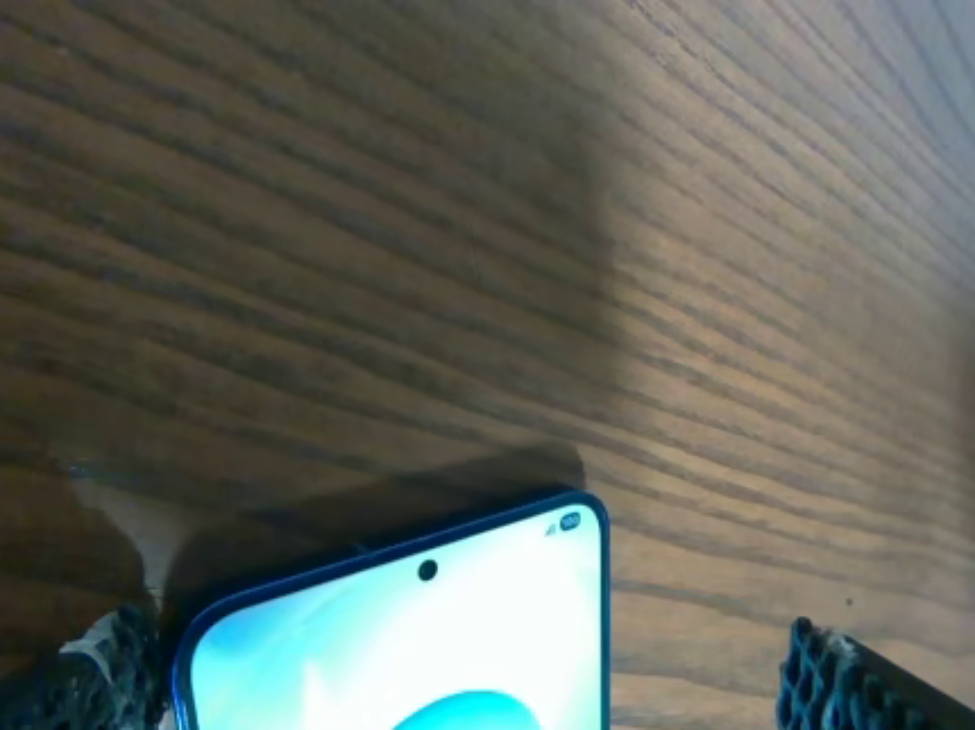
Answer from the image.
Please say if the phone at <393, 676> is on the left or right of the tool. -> left
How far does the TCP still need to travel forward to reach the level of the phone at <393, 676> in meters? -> 0.012
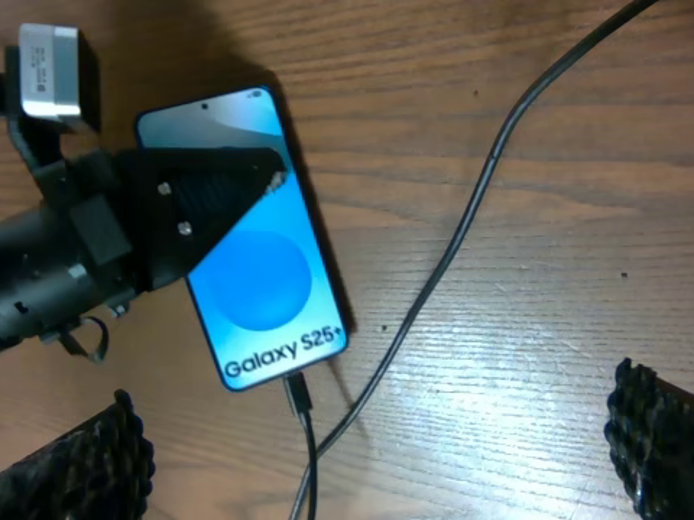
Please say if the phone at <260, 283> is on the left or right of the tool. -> left
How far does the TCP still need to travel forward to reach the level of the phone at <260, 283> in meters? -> 0.159
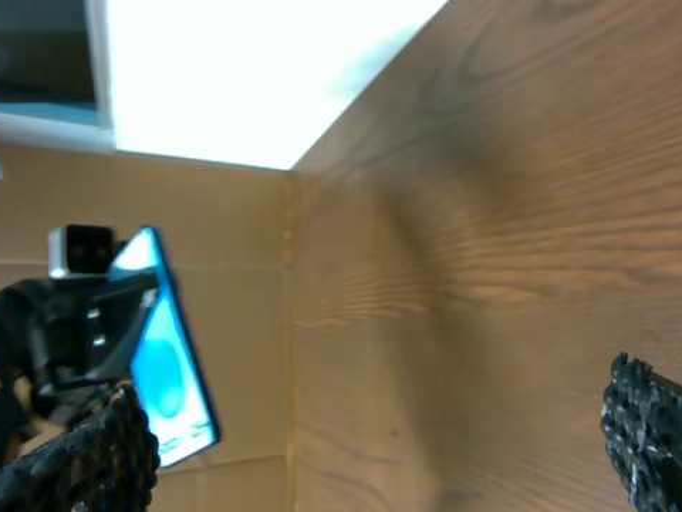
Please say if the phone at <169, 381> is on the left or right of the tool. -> left
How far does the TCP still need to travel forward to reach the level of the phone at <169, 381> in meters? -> 0.173
